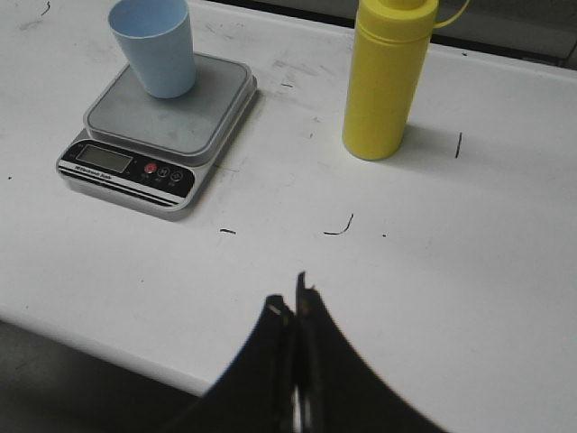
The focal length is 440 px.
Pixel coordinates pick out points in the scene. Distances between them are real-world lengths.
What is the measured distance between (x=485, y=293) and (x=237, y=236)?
22.5 centimetres

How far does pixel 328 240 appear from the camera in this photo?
418 mm

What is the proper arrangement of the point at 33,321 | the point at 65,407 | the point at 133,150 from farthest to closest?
the point at 65,407, the point at 133,150, the point at 33,321

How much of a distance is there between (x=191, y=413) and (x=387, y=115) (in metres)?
0.39

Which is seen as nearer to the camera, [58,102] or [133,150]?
[133,150]

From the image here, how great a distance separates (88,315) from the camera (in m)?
0.38

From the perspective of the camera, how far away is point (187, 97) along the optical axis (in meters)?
0.47

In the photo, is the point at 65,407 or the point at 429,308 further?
the point at 65,407

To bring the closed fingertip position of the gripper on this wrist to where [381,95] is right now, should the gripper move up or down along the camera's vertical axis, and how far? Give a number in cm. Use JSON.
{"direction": "up", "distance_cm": 13.0}

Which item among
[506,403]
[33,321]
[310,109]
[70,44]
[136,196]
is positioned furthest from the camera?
[70,44]

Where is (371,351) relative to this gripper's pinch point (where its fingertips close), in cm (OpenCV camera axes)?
(6.6, 8.5, 24.2)

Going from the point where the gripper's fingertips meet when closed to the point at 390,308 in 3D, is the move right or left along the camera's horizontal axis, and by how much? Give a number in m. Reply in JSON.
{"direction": "right", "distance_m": 0.086}

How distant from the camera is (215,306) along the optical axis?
38.2cm

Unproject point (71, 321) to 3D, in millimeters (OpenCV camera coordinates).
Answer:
(-180, 97, 376)

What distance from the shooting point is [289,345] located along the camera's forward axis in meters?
0.09

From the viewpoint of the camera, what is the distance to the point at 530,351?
14.05 inches

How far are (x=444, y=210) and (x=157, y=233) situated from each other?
278 mm

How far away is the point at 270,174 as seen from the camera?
46.2 centimetres

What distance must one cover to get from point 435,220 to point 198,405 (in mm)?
393

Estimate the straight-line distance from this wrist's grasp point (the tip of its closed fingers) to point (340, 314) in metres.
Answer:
0.27

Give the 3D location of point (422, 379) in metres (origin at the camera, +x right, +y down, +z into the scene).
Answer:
(0.106, 0.134, 0.346)

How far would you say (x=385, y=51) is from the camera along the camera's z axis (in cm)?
35.8

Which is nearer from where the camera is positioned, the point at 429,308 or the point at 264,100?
the point at 429,308

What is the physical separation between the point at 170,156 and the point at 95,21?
0.31 m

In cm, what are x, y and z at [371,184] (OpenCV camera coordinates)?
(8.8, -2.2, 45.4)

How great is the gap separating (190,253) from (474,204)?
0.28 meters

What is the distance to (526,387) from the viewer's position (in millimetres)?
341
